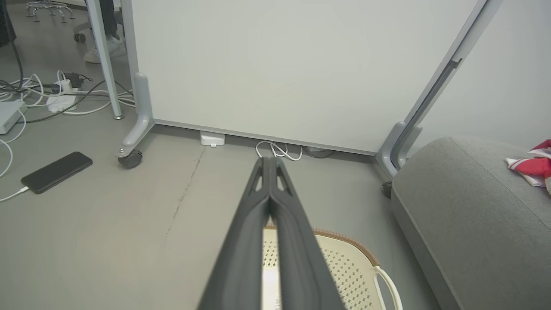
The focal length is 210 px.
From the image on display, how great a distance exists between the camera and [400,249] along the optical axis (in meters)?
0.625

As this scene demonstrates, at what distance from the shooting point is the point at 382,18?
590 mm

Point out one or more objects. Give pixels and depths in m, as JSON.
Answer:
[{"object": "basket", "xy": [344, 267], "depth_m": 0.453}]

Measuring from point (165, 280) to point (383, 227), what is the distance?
0.643 meters

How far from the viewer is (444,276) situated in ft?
1.459

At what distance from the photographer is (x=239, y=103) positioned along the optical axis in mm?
734

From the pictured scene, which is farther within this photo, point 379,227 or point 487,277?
point 379,227

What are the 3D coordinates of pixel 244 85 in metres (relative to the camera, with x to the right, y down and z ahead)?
(-0.105, -0.213, 0.696)

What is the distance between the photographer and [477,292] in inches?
14.61

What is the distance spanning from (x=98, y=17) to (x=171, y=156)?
1.661ft

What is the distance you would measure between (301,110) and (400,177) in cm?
39.1

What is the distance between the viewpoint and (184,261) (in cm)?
47.8

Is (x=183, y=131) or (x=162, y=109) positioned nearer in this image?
(x=162, y=109)

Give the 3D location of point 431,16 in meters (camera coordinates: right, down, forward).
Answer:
(0.456, -0.389, 0.589)

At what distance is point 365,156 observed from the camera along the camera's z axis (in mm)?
1002

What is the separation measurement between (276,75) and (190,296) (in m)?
0.630

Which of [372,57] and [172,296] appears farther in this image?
[372,57]

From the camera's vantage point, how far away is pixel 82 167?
24.14 inches
